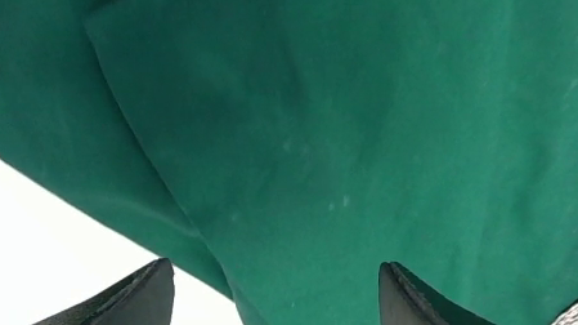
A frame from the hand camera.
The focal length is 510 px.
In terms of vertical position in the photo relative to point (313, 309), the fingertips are further up.
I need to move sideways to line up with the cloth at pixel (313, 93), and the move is 1 centimeter to the right.
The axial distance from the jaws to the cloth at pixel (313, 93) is 6 centimeters.
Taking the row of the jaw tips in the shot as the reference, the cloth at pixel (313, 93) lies above it.
